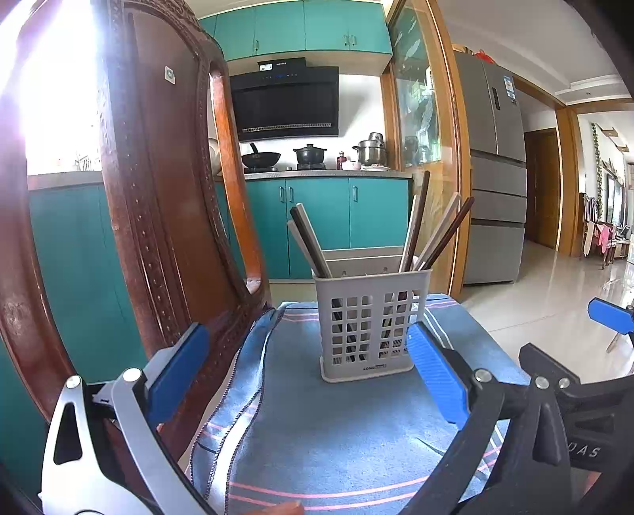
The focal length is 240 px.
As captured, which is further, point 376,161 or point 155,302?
point 376,161

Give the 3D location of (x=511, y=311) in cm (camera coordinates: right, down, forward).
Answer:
(132.6, 35.6, 112.9)

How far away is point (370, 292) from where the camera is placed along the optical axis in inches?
10.54

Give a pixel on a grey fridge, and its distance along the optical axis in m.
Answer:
(495, 178), 1.291 m

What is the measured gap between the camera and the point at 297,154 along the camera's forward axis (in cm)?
174.6

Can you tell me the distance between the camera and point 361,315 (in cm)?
27.7

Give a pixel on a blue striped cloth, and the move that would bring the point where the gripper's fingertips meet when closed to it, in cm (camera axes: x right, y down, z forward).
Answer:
(341, 428), offset (4.0, 16.0, 9.3)

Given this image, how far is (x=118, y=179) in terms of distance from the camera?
0.142 meters

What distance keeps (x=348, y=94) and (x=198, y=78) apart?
2.044m

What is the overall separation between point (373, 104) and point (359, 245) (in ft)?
4.367

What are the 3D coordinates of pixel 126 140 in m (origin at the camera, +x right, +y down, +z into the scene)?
(-0.149, -0.096, 0.144)

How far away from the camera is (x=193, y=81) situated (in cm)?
25.6

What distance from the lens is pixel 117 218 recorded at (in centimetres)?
14.9

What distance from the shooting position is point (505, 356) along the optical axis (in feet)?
0.840

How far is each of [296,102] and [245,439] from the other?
2.053 m

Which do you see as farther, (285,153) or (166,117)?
(285,153)

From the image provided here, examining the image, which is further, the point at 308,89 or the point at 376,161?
the point at 376,161

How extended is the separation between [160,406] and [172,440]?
0.128 metres

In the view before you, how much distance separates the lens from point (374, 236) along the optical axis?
1638mm

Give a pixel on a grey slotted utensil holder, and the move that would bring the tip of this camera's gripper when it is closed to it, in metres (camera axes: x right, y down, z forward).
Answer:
[371,321], offset (0.078, 0.044, 0.149)
